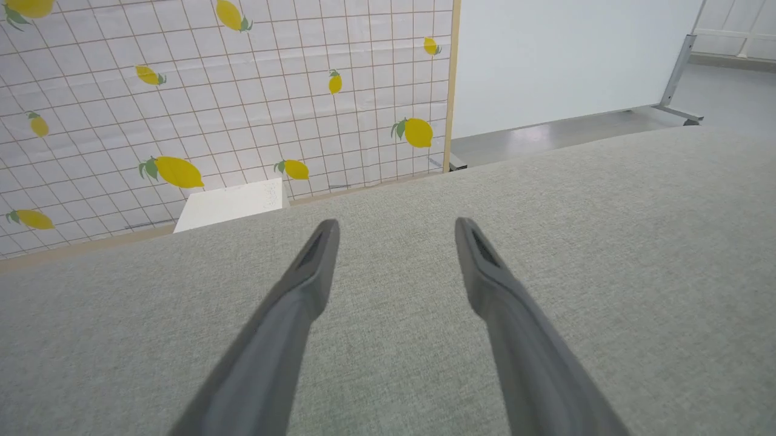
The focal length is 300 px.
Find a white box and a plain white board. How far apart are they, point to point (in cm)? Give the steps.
White box: pixel (233, 203), depth ≈ 67.6 cm
Plain white board: pixel (564, 54), depth ≈ 101.3 cm
Offset in the image plane ≈ 111.0 cm
Depth offset = 101.3 - 67.6 = 33.7 cm
Straight-line distance = √(offset in the image plane² + depth offset²) = √(111.0² + 33.7²) = 116.0 cm
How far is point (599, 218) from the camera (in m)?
0.23
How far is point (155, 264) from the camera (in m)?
0.22
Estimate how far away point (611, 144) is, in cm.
36.3
